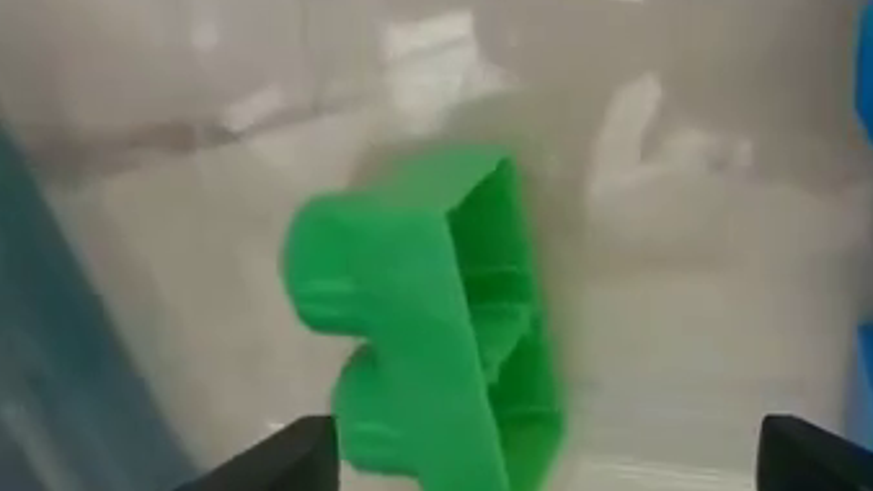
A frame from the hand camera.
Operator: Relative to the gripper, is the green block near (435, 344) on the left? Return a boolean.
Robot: True
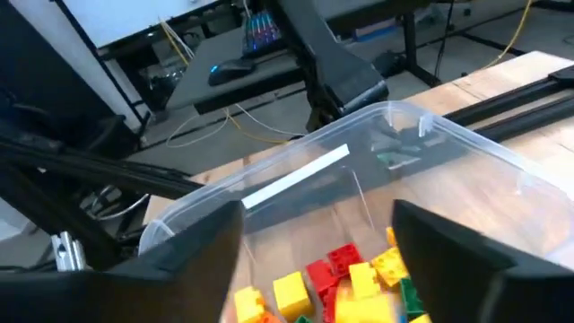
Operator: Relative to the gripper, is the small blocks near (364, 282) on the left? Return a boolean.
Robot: False
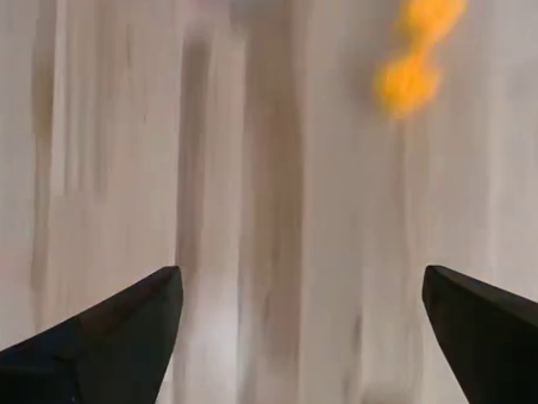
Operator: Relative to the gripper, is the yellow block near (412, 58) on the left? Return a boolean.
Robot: False
